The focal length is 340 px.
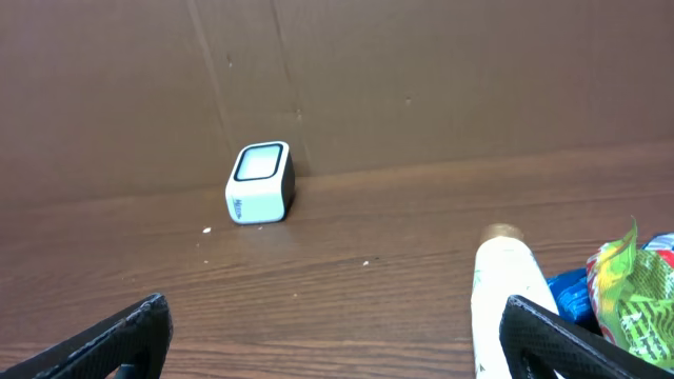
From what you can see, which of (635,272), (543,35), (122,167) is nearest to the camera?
(635,272)

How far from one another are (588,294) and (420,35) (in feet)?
1.367

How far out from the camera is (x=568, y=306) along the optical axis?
26.1cm

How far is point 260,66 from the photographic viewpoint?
583mm

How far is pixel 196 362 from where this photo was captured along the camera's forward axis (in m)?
0.311

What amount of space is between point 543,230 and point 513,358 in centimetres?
35.9

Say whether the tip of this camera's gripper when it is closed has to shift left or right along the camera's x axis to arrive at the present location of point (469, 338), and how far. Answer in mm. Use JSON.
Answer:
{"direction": "right", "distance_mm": 113}

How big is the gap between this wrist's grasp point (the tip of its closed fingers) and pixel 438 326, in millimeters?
241

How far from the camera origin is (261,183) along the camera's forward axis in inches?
19.89

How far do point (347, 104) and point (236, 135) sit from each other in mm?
218

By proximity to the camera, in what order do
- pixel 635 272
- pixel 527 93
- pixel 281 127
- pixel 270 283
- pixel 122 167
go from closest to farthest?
pixel 635 272
pixel 270 283
pixel 527 93
pixel 281 127
pixel 122 167

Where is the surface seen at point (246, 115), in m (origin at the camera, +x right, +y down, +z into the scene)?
(-0.159, -0.133, 0.625)

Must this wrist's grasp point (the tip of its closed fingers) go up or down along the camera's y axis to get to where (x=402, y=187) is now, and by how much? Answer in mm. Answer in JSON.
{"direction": "up", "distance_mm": 35}

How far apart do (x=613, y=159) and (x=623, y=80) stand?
119 millimetres

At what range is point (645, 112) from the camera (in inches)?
20.37

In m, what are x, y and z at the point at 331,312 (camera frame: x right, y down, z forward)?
(-0.003, 0.123, 0.338)

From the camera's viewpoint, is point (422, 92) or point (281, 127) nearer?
point (422, 92)

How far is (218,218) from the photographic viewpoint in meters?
0.563

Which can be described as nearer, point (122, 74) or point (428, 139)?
point (428, 139)

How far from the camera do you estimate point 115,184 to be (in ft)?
2.427

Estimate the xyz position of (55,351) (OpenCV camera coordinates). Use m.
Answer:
(-0.052, 0.031, 0.063)

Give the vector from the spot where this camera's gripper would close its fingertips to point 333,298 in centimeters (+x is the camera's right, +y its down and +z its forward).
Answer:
(0.0, 8.0, 25.9)

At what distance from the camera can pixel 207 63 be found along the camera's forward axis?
1.951ft

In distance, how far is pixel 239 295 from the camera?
1.259ft

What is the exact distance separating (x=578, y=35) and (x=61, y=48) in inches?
34.27

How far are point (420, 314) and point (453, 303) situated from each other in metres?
0.033

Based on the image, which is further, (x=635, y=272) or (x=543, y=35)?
(x=543, y=35)
